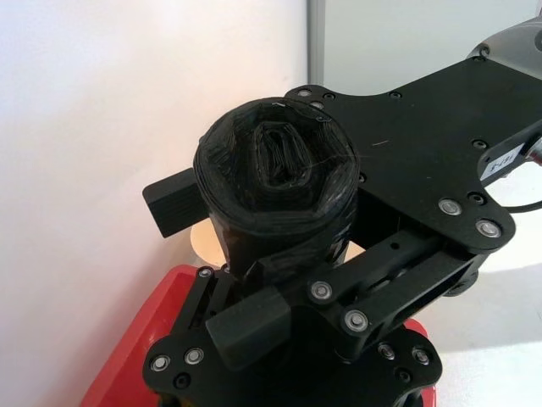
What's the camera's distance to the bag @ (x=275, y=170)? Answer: 99 millimeters
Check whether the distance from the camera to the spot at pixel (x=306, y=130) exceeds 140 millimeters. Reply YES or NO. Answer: NO
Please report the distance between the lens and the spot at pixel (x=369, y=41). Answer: 854 millimeters
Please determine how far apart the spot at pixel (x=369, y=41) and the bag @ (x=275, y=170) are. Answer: 897 millimeters
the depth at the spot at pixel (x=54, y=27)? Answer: 218 millimeters
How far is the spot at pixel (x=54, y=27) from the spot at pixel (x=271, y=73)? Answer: 476 millimeters
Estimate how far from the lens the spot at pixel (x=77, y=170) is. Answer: 250 millimeters
